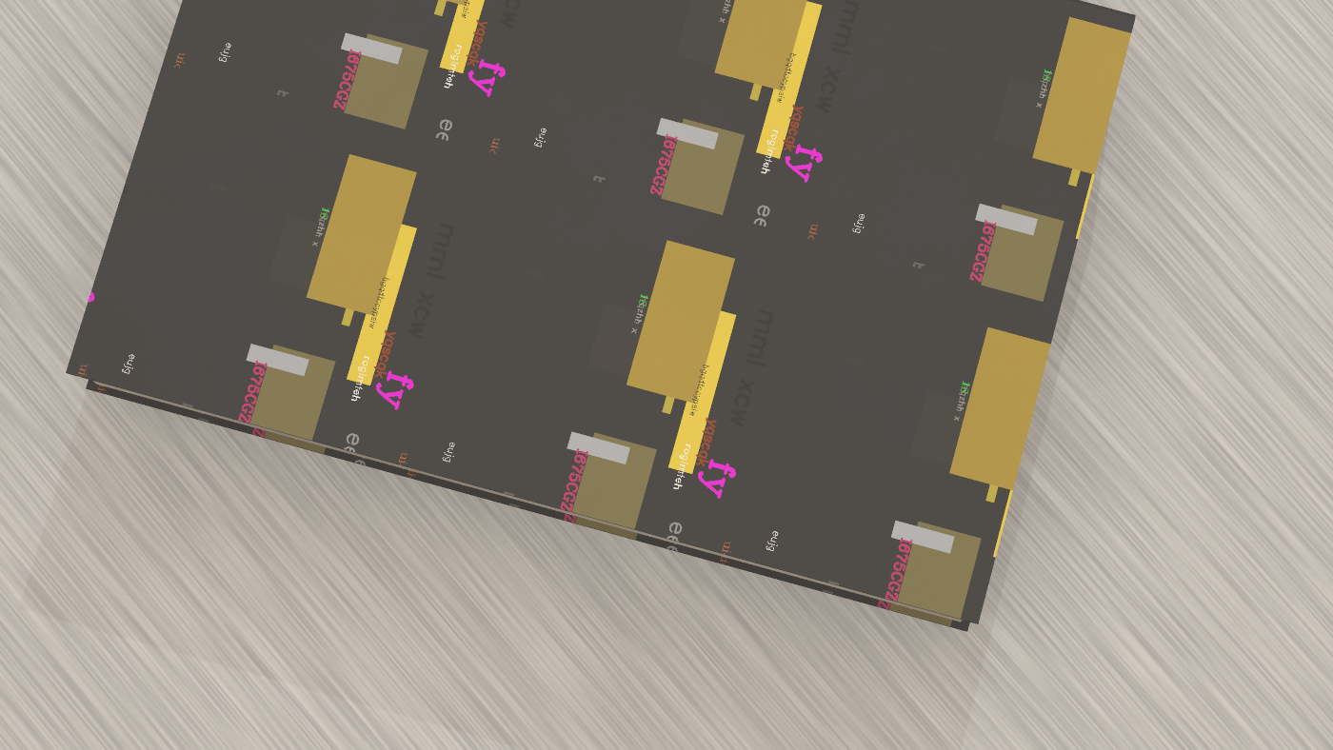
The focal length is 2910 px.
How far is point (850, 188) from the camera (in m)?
0.603
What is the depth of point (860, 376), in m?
0.597
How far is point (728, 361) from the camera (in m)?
0.598
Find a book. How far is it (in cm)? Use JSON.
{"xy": [627, 260], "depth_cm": 60.1}
